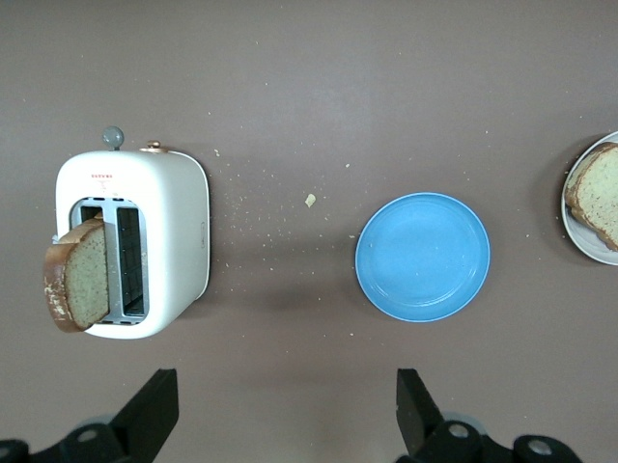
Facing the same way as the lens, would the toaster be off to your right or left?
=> left
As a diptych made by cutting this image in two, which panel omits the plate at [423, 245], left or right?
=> left
